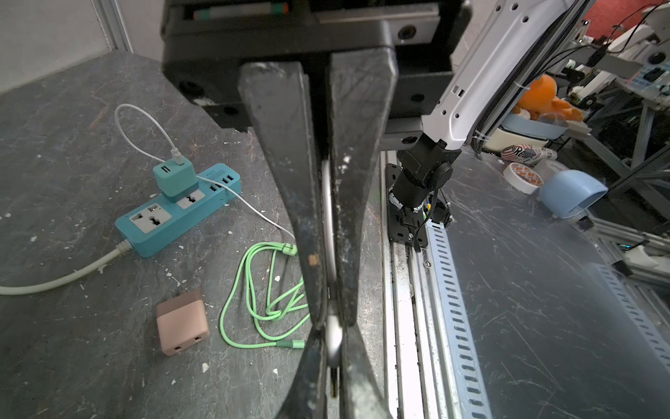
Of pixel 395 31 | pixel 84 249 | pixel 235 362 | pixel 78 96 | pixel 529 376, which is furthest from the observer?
pixel 78 96

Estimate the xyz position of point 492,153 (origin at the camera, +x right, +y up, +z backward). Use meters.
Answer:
(0.472, 0.129, -0.700)

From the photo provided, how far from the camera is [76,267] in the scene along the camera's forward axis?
271 millimetres

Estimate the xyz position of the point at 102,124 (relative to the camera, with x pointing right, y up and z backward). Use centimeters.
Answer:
(-42.1, 12.7, -42.4)

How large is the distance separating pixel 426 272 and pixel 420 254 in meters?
0.031

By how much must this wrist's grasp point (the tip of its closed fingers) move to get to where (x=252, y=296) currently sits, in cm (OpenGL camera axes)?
(-10.1, -6.1, -19.4)

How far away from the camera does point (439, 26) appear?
7.8 centimetres

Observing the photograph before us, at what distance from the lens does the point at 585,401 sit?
0.997 feet

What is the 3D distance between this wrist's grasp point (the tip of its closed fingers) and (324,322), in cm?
1.4

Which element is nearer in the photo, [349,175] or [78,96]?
[349,175]

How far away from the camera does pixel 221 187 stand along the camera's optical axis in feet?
1.175

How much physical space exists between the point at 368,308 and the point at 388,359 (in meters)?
0.059

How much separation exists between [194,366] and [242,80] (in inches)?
11.20

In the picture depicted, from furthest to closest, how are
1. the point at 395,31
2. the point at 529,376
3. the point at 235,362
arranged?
the point at 529,376 → the point at 235,362 → the point at 395,31

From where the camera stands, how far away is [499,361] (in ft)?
1.025

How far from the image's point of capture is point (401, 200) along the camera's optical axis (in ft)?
1.426

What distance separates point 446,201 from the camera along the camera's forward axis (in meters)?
0.503

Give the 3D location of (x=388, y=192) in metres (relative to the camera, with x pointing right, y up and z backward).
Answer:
(0.107, 0.013, -0.462)

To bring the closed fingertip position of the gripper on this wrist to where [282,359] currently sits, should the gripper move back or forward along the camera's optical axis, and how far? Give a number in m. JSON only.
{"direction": "forward", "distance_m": 0.164}

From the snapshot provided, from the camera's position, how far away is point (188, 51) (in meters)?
0.062

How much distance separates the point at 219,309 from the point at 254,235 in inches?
4.08

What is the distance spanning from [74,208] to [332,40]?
43.4 cm

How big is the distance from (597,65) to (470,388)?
714 millimetres

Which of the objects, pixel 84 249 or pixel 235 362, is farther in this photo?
pixel 84 249

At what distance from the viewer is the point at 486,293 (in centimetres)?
37.8

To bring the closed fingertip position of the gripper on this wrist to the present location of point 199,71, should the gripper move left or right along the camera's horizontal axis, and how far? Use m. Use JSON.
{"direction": "left", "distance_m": 0.038}

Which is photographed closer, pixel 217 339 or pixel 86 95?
pixel 217 339
